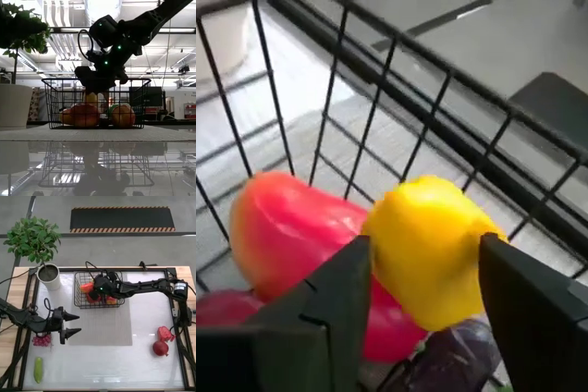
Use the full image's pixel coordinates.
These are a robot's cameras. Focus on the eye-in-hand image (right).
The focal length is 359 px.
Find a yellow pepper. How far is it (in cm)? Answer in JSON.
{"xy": [423, 261], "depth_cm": 10.7}
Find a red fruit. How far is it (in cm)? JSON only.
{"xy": [289, 239], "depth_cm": 14.7}
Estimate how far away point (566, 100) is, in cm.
173.3
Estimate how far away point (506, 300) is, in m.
0.085
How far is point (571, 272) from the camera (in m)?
0.234
